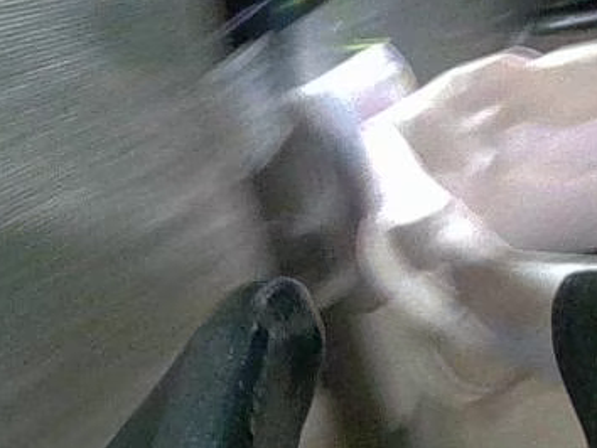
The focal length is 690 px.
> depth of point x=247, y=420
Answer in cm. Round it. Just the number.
7
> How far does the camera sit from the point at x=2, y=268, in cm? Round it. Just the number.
20
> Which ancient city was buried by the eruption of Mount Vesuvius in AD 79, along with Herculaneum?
Pompeii
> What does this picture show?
A close view with dark gripper tips at the bottom and right edges, pale pinkish-white shapes on the right, a brownish-grey form in the middle and a grey-brown surface on the left.
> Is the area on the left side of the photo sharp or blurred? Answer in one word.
Blurred
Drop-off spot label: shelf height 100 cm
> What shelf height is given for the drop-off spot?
100 cm
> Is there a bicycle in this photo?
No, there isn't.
